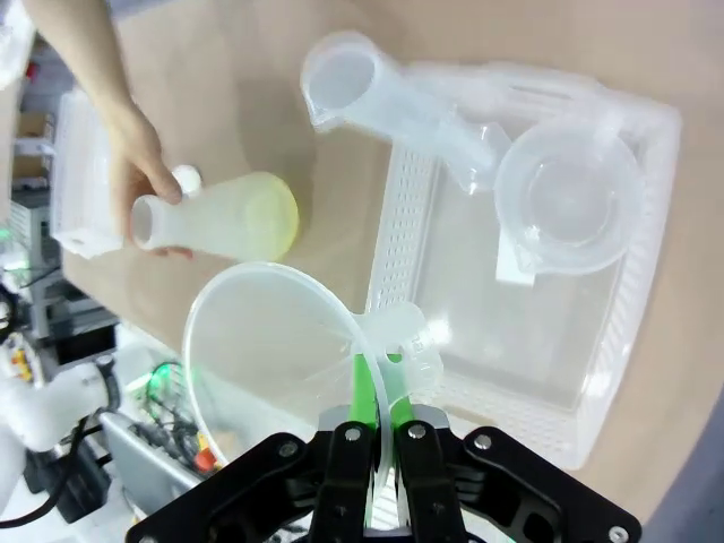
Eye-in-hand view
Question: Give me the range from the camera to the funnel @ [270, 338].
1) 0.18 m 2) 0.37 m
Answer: 1)

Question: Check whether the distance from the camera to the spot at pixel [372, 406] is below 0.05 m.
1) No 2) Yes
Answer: 1)

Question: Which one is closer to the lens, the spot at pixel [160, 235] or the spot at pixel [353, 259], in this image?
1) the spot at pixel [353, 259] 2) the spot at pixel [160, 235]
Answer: 2)

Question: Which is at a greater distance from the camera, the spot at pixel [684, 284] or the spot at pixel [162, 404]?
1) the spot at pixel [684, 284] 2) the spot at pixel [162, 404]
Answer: 2)

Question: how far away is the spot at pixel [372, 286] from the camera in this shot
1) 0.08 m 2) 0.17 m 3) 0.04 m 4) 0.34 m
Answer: 4)

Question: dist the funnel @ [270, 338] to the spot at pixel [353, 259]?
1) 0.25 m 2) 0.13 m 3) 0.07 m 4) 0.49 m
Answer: 1)

